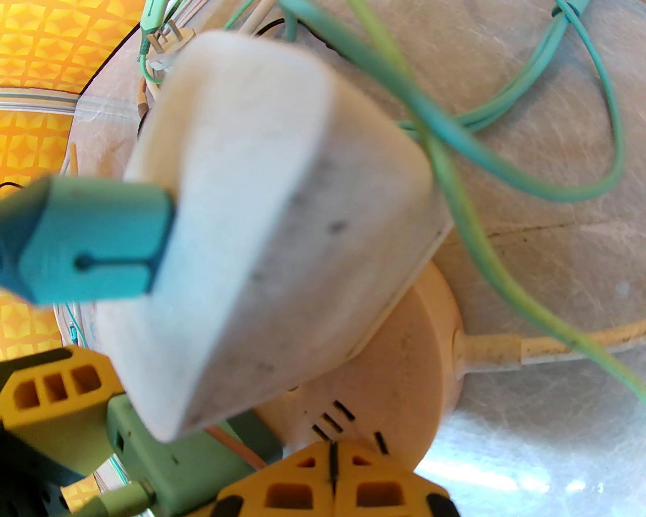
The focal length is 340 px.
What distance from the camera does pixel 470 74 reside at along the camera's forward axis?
0.090m

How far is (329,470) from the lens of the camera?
7.1 cm

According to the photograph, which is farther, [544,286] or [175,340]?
[544,286]

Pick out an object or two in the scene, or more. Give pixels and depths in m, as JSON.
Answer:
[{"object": "green plug", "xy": [192, 464], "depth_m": 0.073}]

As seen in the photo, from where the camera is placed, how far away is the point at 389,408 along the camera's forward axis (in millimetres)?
81

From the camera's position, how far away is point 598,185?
0.234 ft

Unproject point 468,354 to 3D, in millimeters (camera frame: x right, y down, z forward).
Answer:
(39, 21, 86)

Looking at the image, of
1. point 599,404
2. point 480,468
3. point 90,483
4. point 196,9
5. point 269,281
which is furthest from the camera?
point 90,483

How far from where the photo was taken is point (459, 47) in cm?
9.0

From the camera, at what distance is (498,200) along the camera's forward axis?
0.090 metres

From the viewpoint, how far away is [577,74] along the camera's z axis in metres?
0.068

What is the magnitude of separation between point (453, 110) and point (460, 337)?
2.82 inches

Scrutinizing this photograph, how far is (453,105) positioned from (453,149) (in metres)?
0.016

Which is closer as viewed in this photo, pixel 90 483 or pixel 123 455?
pixel 123 455

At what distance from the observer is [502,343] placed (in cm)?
8.4

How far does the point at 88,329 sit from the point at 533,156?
1.376 ft

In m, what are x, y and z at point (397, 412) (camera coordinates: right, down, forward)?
(0.018, 0.034, 0.080)

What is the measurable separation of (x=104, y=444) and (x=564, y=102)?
0.627ft
